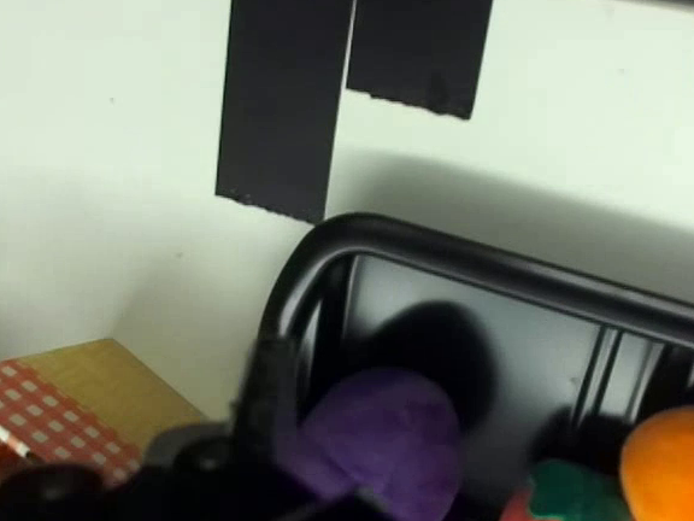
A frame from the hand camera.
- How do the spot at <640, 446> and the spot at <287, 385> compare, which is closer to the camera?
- The spot at <287, 385> sits closer.
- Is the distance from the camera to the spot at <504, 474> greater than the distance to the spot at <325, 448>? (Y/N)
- Y
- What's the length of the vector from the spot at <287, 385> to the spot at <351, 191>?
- Around 21.3cm, point to point.
